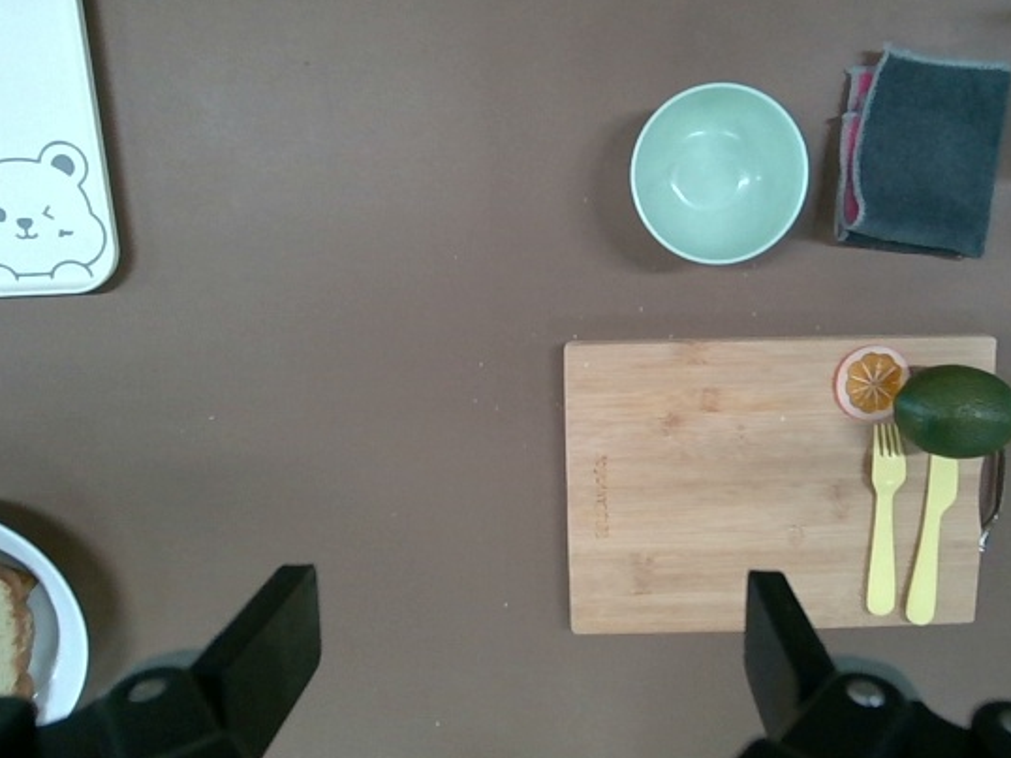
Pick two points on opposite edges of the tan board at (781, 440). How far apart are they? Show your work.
Real span ≈ 18.6 cm
Opposite edges: (779, 338), (784, 569)
Span in pixels = sqrt((784 - 779)^2 + (569 - 338)^2) = 231 px
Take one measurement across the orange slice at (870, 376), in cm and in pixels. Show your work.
Real span ≈ 5.8 cm
Opposite edges: (853, 417), (884, 346)
Span in pixels = sqrt((884 - 853)^2 + (417 - 346)^2) = 77 px
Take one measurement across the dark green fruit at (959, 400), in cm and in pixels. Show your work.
Real span ≈ 6.4 cm
Opposite edges: (959, 365), (959, 457)
Span in pixels = 457 - 365 = 92 px
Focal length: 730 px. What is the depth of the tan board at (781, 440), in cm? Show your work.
Depth = focal length * real span / span in pixels = 730 * 18.6 / 231 = 58.8 cm
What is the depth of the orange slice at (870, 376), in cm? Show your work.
Depth = focal length * real span / span in pixels = 730 * 5.8 / 77 = 55.0 cm
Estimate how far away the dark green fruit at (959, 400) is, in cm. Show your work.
Depth = focal length * real span / span in pixels = 730 * 6.4 / 92 = 50.8 cm
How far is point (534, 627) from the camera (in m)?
0.597
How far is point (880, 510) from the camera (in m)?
0.563
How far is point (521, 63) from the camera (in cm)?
52.5
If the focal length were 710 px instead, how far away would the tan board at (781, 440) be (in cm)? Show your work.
Depth = focal length * real span / span in pixels = 710 * 18.6 / 231 = 57.2 cm
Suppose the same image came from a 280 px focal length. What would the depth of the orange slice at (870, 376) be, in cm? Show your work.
Depth = focal length * real span / span in pixels = 280 * 5.8 / 77 = 21.1 cm
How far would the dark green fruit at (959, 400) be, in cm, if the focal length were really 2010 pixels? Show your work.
Depth = focal length * real span / span in pixels = 2010 * 6.4 / 92 = 139.8 cm
